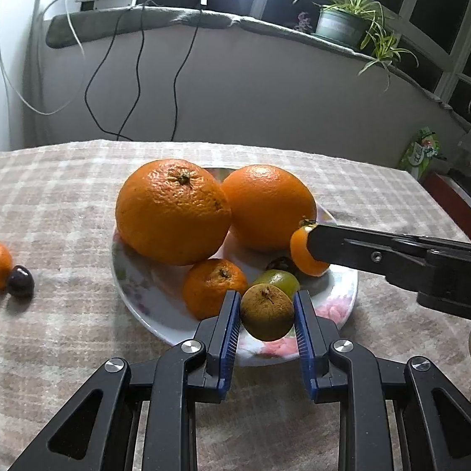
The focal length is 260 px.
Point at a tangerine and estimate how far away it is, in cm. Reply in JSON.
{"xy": [214, 287], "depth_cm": 13.6}
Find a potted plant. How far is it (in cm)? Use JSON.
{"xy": [346, 22], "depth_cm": 49.3}
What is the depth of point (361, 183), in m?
0.37
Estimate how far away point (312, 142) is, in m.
0.71
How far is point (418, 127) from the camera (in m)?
0.78
